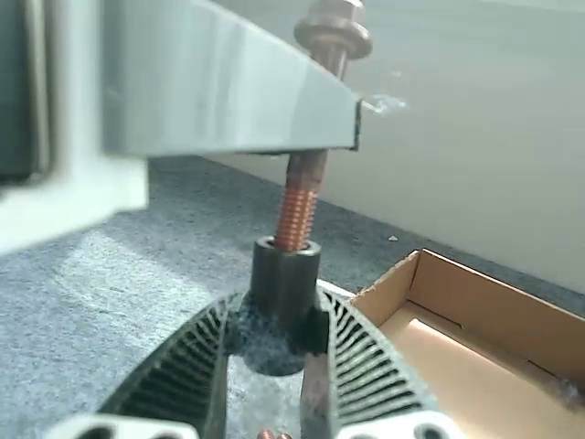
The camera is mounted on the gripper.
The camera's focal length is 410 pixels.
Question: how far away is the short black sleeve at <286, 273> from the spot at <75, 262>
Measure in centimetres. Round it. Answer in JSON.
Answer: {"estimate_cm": 32}

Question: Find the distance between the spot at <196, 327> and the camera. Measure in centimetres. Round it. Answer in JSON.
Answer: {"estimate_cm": 10}

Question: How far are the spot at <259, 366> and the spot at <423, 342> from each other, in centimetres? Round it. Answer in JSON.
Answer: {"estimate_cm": 24}

